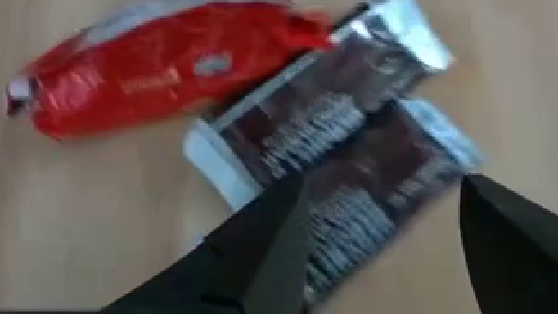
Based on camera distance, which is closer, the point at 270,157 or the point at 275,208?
the point at 275,208

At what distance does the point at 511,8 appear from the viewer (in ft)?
0.525

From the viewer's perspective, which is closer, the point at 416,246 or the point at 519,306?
the point at 519,306

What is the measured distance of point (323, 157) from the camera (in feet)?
0.466

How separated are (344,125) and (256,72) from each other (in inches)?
1.09

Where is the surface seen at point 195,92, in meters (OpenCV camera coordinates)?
(-0.022, -0.018, 0.148)

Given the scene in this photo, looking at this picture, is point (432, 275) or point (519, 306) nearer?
point (519, 306)

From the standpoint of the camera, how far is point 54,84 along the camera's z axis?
0.462 feet

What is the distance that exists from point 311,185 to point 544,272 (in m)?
0.075

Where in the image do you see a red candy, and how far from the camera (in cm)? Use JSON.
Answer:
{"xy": [154, 67], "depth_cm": 14.6}

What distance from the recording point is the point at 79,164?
15.5cm

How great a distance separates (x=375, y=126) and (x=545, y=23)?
6.8 cm

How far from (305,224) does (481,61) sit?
8.9 cm

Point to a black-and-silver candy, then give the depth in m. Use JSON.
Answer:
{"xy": [324, 141], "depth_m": 0.143}

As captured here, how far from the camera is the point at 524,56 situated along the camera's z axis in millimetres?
154

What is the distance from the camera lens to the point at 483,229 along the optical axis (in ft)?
0.300

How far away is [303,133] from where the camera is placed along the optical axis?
143 mm

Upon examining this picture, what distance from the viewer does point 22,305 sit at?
14.4 centimetres

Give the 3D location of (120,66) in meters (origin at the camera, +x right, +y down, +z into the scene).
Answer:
(-0.041, -0.024, 0.145)
